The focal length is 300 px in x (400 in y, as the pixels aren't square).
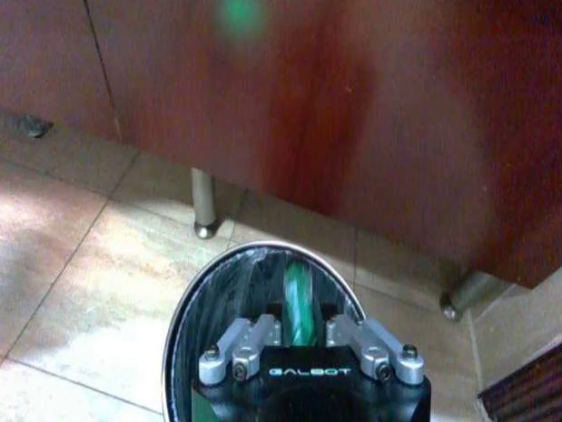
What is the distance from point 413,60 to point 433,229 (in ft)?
0.692

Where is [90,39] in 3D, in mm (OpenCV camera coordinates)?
(-253, -170, 400)

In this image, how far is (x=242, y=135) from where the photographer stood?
0.433 meters

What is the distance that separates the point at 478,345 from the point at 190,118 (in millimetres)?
637

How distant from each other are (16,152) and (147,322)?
445mm

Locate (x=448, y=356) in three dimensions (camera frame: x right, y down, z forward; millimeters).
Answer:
(341, 221, 596)

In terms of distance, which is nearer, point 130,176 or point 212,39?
point 212,39

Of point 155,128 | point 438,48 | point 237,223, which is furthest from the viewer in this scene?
point 237,223

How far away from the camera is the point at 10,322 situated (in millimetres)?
509

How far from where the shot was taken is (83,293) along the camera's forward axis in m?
0.548

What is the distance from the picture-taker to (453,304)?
0.630 m

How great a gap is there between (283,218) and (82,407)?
0.448 meters

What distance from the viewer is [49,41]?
0.414 m

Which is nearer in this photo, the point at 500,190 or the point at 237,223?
the point at 500,190

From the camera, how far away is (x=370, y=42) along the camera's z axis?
32.8 centimetres

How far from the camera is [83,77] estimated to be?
43.6 centimetres

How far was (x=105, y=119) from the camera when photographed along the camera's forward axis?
47.2 cm

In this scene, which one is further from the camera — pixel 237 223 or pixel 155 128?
pixel 237 223

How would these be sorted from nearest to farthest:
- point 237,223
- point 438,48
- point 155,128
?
point 438,48
point 155,128
point 237,223

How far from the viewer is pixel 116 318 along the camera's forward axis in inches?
21.11

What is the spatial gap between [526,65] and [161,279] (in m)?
0.601

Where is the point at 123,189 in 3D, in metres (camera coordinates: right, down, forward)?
(-0.349, -0.035, 0.668)

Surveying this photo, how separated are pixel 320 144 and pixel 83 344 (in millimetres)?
467
